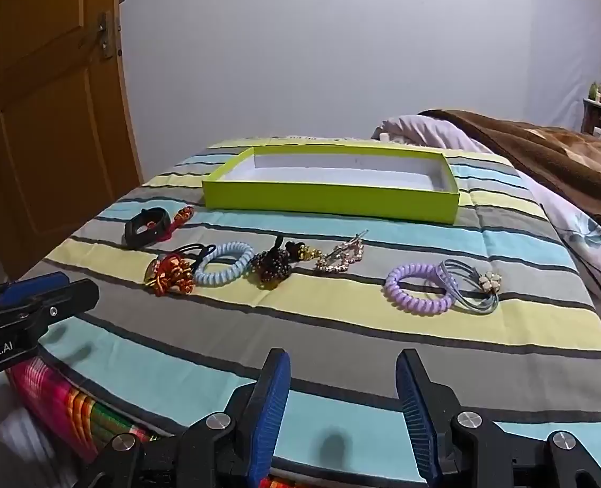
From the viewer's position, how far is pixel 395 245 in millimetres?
276

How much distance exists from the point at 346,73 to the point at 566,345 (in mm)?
1433

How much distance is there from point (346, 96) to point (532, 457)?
1.52 m

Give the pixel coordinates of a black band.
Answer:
[147, 231]

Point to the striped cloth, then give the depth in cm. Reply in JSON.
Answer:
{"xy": [502, 345], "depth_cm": 16.9}

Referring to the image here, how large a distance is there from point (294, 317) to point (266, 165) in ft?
1.05

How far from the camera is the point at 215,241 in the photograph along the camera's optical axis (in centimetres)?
31.0

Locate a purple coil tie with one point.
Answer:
(415, 286)

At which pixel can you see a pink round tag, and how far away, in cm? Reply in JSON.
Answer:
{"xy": [154, 270], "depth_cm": 25.8}

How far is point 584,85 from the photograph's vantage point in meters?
1.42

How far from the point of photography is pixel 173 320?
0.22 m

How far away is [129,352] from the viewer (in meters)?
0.19

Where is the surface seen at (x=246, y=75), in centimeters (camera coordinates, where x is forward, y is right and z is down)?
(126.8, -24.8, -72.8)

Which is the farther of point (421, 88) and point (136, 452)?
point (421, 88)

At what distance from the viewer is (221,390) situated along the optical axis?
0.16 m

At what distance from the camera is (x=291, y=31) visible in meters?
1.19

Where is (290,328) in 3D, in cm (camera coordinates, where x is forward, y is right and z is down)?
(20.3, -0.7, 5.3)

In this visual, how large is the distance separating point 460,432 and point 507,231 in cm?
27.8

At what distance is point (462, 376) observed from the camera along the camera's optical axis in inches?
6.12

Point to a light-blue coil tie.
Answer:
(223, 264)

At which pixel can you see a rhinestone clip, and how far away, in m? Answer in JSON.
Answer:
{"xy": [341, 254], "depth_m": 0.267}

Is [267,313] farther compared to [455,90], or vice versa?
[455,90]

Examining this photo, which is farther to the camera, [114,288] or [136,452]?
[114,288]
